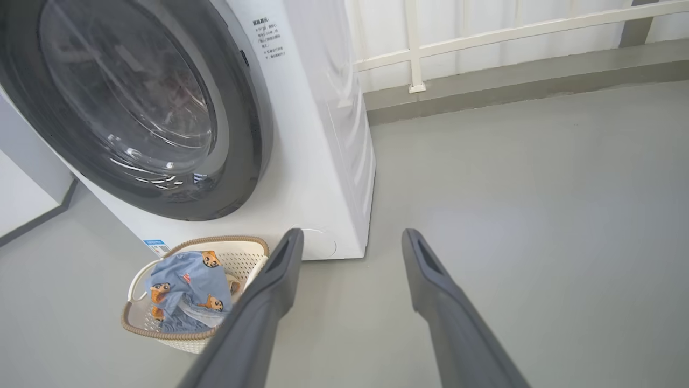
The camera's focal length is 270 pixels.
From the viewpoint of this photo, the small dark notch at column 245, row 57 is 0.33 m away.
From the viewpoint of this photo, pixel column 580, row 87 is 0.92 m away.
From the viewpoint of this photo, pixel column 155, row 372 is 0.53 m away.
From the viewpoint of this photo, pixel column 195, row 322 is 0.52 m away.
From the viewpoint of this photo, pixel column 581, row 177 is 0.63 m away.
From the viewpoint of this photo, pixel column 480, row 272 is 0.52 m away.
